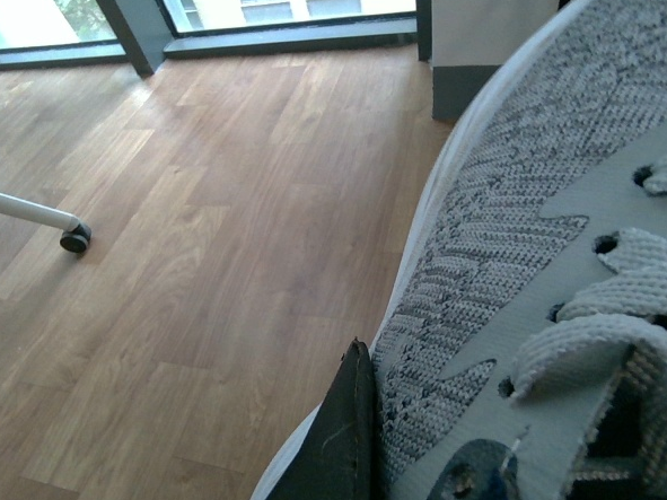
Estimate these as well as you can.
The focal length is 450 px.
- the caster @ (x=75, y=239) distance from viewpoint (centimetres): 87.5
- distance from camera to the point at (x=510, y=423) (centimetres): 6.2
- the point at (x=231, y=358)-the point at (x=107, y=80) closer to camera: point at (x=231, y=358)
- the point at (x=520, y=396) / the caster @ (x=75, y=239) distance (centimetres): 97.3
- the point at (x=520, y=396) depth (centimetres): 6.2
- depth at the point at (x=191, y=86) (centimetres): 117.3
